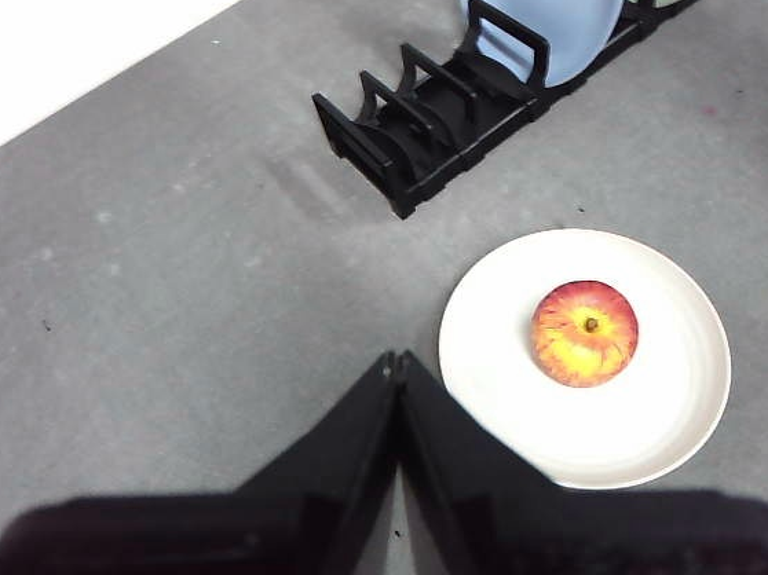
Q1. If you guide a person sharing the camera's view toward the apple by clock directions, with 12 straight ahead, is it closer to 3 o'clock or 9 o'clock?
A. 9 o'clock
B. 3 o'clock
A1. B

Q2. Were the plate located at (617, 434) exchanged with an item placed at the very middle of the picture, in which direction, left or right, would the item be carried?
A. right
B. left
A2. A

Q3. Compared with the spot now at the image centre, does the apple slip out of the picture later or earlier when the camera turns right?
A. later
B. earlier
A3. A

